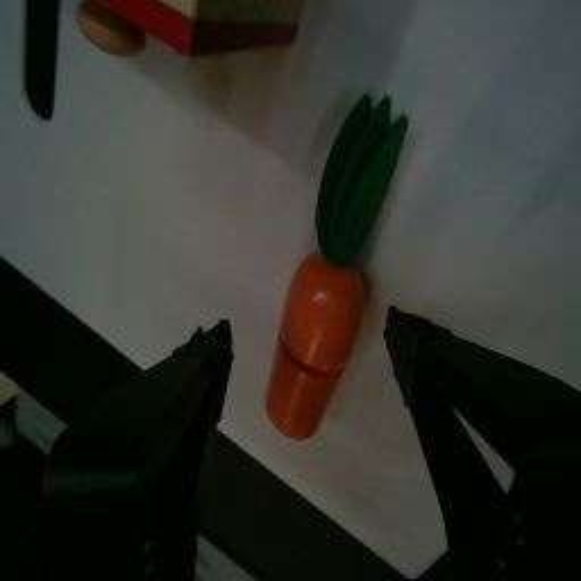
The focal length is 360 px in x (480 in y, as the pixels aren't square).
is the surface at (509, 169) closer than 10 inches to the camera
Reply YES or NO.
YES
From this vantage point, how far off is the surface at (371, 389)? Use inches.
8.1
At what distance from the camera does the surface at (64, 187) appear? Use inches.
9.0
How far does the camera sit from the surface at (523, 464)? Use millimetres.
71
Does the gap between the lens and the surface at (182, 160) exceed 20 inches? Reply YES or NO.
NO
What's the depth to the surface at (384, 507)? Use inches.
9.1
